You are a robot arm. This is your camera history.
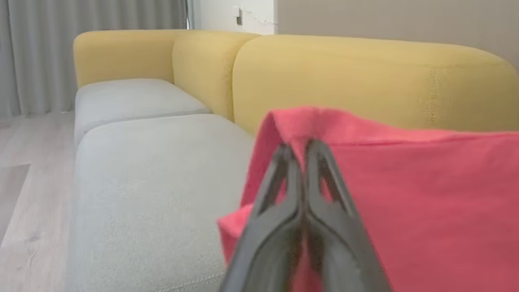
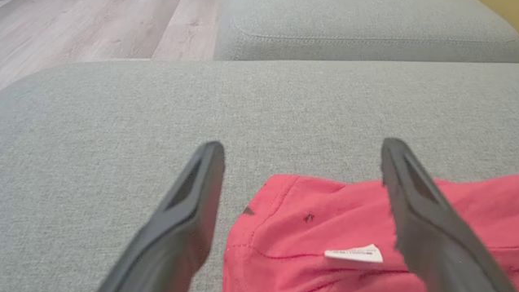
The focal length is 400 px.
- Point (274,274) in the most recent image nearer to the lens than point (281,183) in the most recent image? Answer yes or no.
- yes
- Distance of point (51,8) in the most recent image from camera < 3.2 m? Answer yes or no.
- yes
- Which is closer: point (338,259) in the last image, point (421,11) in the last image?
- point (338,259) in the last image
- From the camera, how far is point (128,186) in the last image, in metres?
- 0.29 m
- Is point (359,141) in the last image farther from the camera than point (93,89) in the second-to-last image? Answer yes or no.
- no
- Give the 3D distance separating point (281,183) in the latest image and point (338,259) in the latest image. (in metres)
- 0.09 m
